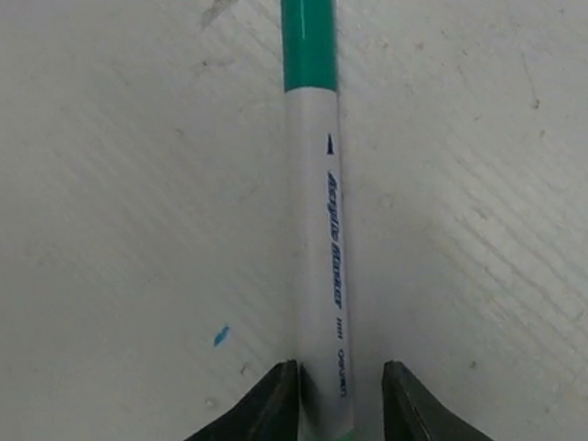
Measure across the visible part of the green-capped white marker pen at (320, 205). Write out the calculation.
Actual span ≈ 1.1 cm
Edge pixels: (295, 207), (342, 205)
Span in the image = √((342 - 295)² + (207 - 205)²) = 47 px
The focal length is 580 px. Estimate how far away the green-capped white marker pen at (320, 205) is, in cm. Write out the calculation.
Depth = focal length · actual span / span in the image = 580 · 1.1 / 47 = 13.6 cm
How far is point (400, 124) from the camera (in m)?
0.14
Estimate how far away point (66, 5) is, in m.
0.14
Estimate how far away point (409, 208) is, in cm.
14.4
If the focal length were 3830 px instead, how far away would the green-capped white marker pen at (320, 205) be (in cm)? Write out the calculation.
Depth = focal length · actual span / span in the image = 3830 · 1.1 / 47 = 89.6 cm
